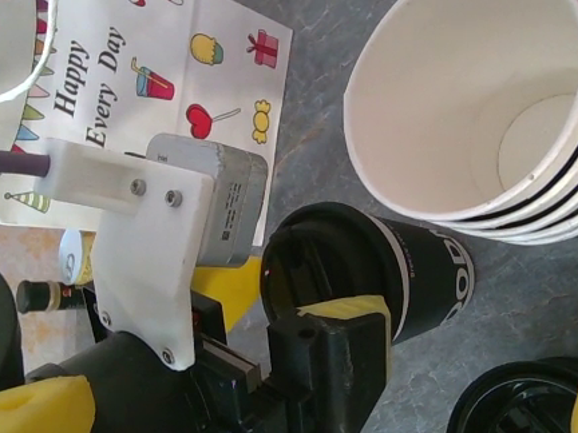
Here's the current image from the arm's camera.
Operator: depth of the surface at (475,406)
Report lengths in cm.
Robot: The depth is 24.4 cm.
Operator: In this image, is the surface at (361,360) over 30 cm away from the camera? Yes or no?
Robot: no
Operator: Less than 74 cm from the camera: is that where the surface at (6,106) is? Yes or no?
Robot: yes
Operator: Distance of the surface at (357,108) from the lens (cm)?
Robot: Its depth is about 19.5 cm.
